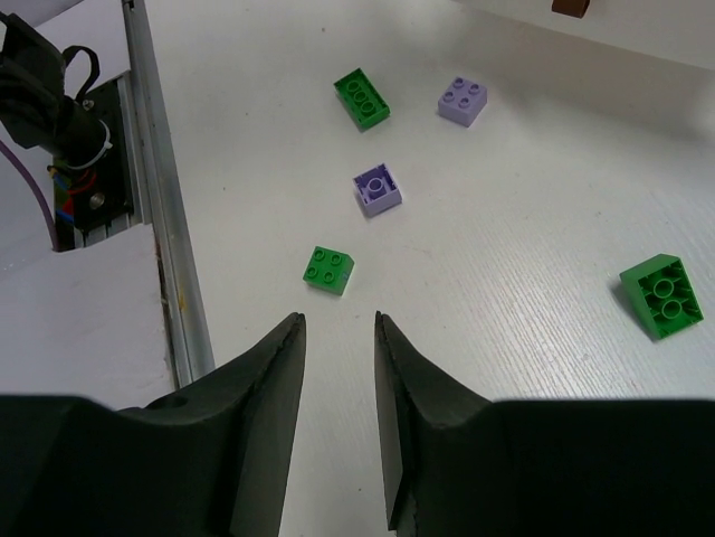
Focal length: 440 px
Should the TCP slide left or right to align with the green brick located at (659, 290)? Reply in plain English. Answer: I'd say right.
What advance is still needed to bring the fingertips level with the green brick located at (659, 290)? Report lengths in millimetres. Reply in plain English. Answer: Roughly 96 millimeters.
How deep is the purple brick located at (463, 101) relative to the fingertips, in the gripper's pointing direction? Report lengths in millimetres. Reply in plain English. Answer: Still 280 millimeters.
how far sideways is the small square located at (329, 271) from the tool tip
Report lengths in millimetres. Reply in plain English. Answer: My estimate is 18 millimeters to the left.
